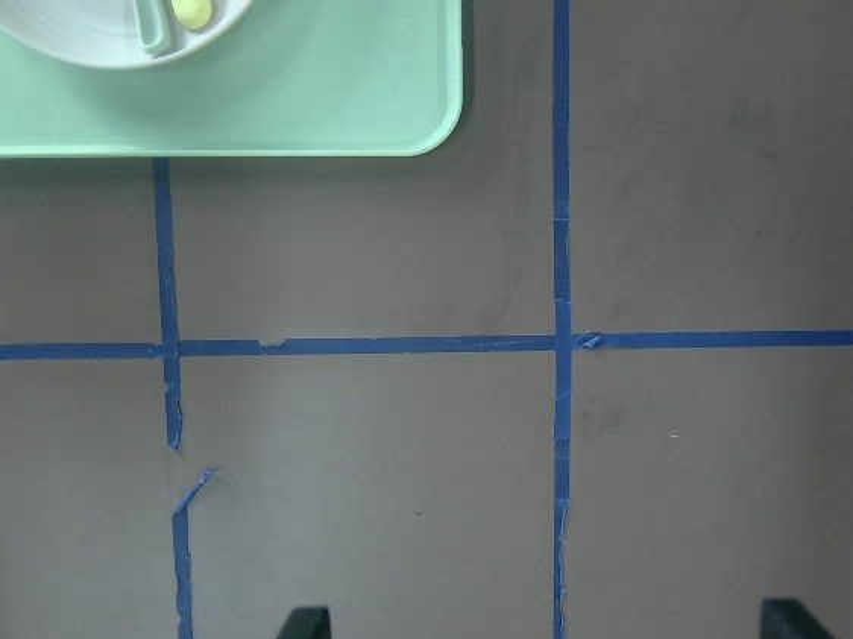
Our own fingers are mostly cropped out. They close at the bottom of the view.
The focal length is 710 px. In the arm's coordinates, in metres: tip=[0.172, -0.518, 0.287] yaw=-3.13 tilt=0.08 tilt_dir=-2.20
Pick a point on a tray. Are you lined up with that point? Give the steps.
Tray: pixel (311, 76)
Where the gripper would land: (492, 438)
Offset right in the picture ~ -0.102 m
Offset up in the picture ~ 0.220 m
Picture right, in the arm's axes = (cos(yaw), sin(yaw)) = (cos(-3.13), sin(-3.13)) = (-1.000, -0.012)
Picture up, in the arm's axes = (-sin(yaw), cos(yaw)) = (0.012, -1.000)
Move = offset right * picture right + offset up * picture up = -0.102 * (-1.000, -0.012) + 0.220 * (0.012, -1.000) = (0.105, -0.219) m
Goal = tip + move = (0.172, -0.518) + (0.105, -0.219) = (0.277, -0.737) m
Length of the move = sqrt(0.105**2 + (-0.219)**2) = 0.243 m
Lined up (within 0.02 m)? 0.243 >= 0.02, so no
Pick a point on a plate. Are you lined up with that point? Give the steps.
Plate: pixel (93, 34)
Where the gripper would land: (492, 438)
Offset right in the picture ~ -0.221 m
Offset up in the picture ~ 0.241 m
Picture right, in the arm's axes = (cos(yaw), sin(yaw)) = (cos(-3.13), sin(-3.13)) = (-1.000, -0.012)
Picture up, in the arm's axes = (-sin(yaw), cos(yaw)) = (0.012, -1.000)
Move = offset right * picture right + offset up * picture up = -0.221 * (-1.000, -0.012) + 0.241 * (0.012, -1.000) = (0.224, -0.238) m
Goal = tip + move = (0.172, -0.518) + (0.224, -0.238) = (0.396, -0.756) m
Length of the move = sqrt(0.224**2 + (-0.238)**2) = 0.327 m
Lined up (within 0.02 m)? 0.327 >= 0.02, so no
